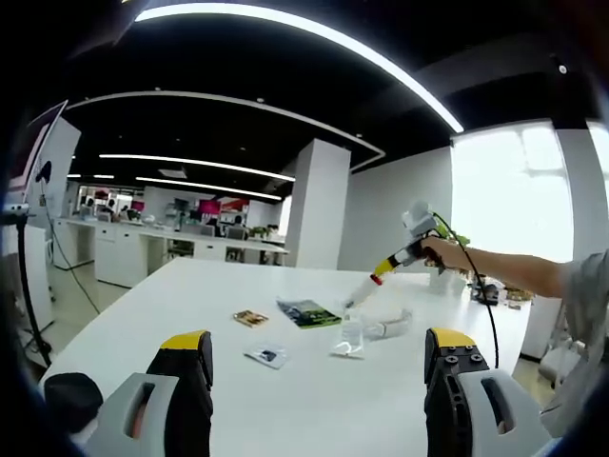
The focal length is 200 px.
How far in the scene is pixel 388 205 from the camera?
326.2 centimetres

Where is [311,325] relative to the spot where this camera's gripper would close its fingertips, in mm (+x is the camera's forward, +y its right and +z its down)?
(295, -2, 138)

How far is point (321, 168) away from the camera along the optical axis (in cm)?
308.1

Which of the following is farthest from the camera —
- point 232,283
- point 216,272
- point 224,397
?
point 216,272

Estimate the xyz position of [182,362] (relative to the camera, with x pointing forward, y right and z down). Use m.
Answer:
(0.062, -0.057, 0.053)

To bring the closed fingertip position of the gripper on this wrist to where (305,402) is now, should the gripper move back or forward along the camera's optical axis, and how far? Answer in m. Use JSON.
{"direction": "forward", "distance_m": 0.058}

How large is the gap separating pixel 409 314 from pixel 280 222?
4725 mm

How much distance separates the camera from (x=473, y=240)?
1.857 m

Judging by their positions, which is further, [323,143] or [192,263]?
[323,143]

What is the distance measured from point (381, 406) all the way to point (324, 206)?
119.10 inches

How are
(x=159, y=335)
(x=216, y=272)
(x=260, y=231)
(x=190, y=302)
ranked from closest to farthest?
(x=159, y=335)
(x=190, y=302)
(x=216, y=272)
(x=260, y=231)

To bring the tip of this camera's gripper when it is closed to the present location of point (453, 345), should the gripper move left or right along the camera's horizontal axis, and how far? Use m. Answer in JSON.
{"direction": "right", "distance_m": 0.073}

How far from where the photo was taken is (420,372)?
0.801ft

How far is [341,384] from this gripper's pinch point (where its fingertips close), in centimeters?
18.3

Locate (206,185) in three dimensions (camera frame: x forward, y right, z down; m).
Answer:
(4.719, -2.857, -1.464)

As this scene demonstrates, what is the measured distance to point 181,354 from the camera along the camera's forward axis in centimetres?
6.7

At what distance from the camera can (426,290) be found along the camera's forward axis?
3.078 feet

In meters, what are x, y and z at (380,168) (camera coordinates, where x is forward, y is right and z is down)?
(3.567, 1.276, -1.383)

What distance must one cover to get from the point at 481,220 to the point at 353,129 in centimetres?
225.8

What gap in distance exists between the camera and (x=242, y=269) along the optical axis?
2.900ft

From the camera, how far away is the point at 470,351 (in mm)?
63

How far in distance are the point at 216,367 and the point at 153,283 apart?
384mm

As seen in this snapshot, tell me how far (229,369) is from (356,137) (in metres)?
3.278

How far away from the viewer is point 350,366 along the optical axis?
273 mm

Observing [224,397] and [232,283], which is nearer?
[224,397]

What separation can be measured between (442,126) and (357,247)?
2670 mm

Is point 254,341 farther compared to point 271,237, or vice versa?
point 271,237
